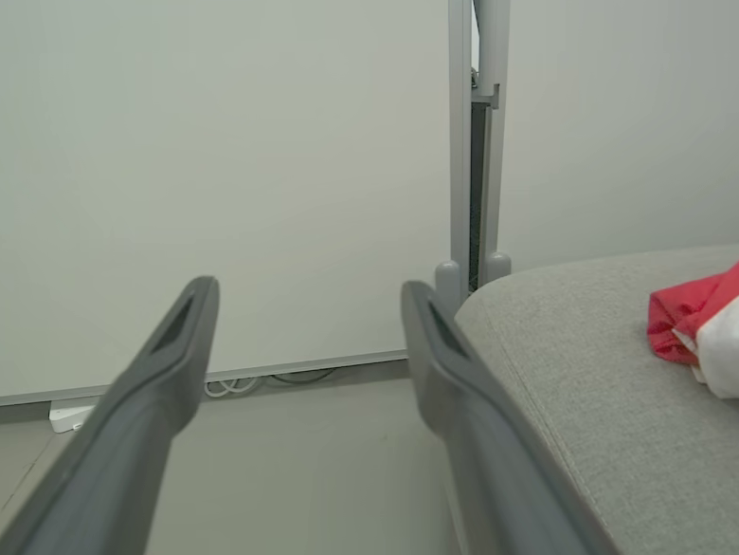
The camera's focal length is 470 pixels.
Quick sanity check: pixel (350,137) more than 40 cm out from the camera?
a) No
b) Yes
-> b
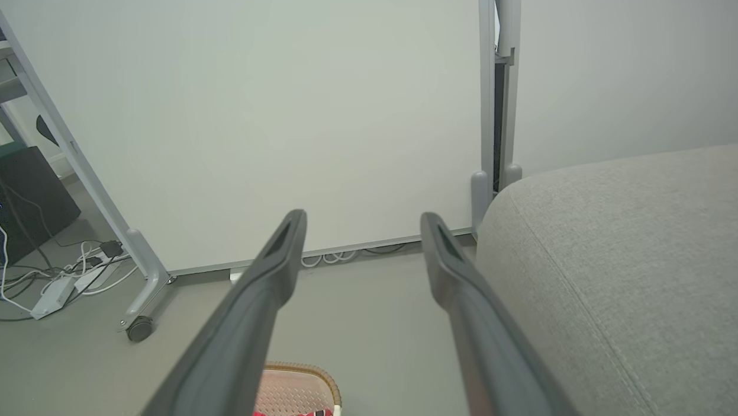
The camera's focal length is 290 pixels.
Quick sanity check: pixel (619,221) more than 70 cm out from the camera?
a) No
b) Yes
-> a
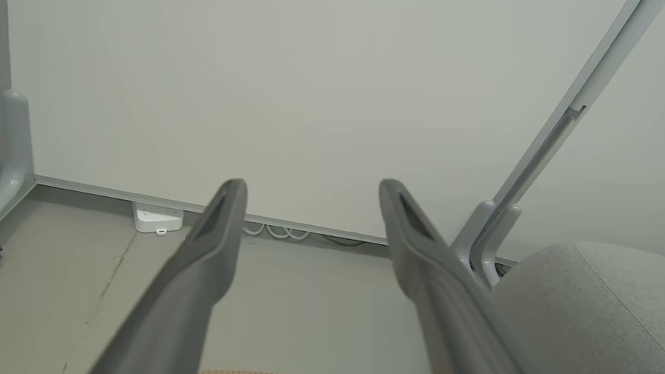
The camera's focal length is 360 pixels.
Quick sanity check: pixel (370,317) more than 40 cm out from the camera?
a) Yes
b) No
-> a
